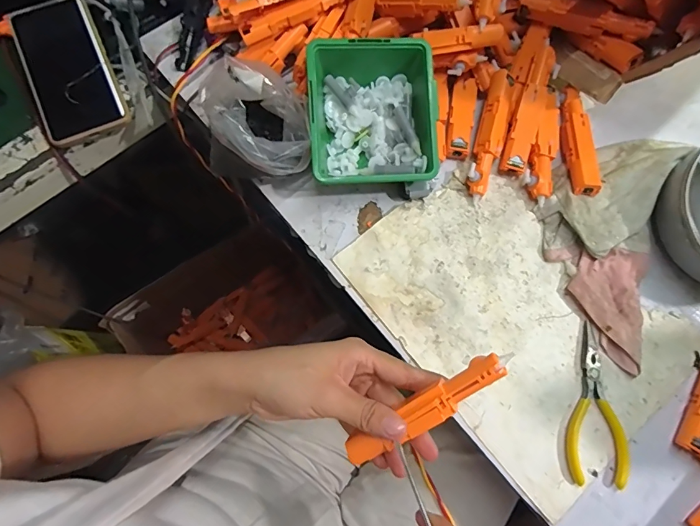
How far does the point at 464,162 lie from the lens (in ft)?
1.290

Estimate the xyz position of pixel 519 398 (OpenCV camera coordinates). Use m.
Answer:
(0.144, 0.113, 0.346)

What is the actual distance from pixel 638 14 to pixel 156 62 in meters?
0.456

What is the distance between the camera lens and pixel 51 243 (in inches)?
34.23

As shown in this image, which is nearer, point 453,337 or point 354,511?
point 453,337

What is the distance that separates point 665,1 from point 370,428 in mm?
417

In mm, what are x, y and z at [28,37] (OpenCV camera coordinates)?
(-333, -235, 440)

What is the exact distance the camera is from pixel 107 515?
0.703 ft

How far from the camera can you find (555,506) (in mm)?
324

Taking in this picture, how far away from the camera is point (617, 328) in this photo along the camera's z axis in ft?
1.135

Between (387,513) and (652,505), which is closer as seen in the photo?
(652,505)

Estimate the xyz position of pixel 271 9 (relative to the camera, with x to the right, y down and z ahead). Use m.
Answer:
(-0.070, -0.231, 0.372)

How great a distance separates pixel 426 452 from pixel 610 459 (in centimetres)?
16.7

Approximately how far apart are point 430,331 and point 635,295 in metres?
0.186

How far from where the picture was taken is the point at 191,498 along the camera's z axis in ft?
1.109

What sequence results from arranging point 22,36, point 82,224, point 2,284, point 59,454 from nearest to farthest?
point 59,454
point 22,36
point 2,284
point 82,224

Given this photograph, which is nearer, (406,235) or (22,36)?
(406,235)

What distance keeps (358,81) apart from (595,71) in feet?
0.752

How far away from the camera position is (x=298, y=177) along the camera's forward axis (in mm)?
394

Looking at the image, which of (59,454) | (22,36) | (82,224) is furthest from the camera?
(82,224)

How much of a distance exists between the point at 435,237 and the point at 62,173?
0.391 meters

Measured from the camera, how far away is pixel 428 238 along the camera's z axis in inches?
14.90

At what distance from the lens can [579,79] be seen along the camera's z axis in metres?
0.390
